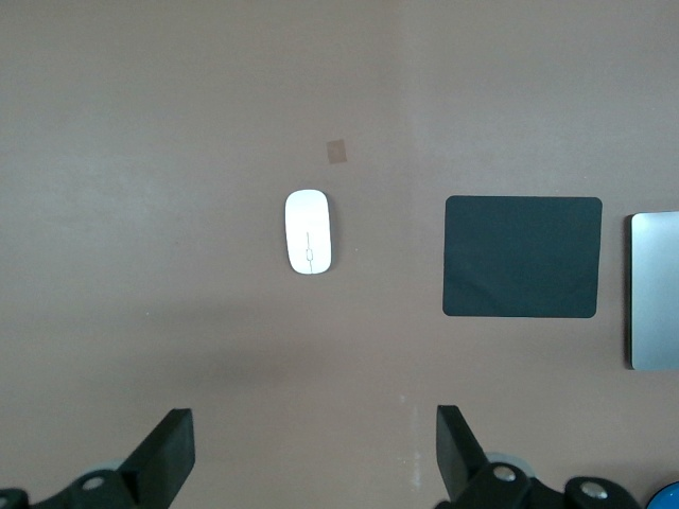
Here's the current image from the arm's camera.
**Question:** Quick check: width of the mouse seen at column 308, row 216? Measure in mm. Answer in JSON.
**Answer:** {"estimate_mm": 56}

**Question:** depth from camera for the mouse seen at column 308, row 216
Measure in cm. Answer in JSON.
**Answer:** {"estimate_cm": 54.1}

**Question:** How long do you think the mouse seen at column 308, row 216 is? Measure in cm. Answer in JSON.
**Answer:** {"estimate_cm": 11.2}

